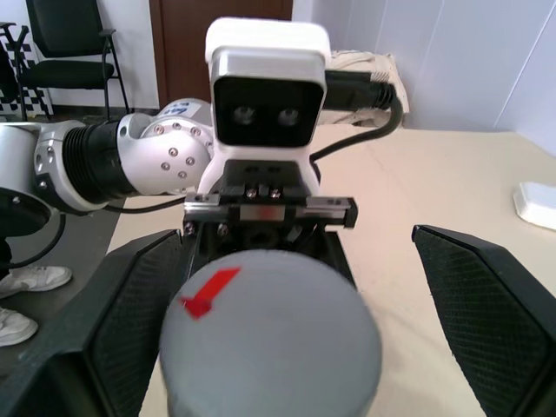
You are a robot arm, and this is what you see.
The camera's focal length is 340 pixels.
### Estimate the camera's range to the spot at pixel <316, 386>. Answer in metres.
~0.063 m.

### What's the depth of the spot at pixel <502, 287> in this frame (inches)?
~2.6 in.

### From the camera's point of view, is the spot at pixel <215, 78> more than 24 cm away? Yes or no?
No.

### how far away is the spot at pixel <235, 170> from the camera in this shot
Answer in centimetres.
~15.2 cm.

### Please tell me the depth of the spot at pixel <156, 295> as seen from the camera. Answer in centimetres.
~7.7 cm.

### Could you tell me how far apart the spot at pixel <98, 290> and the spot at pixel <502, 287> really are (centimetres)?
~7.6 cm.

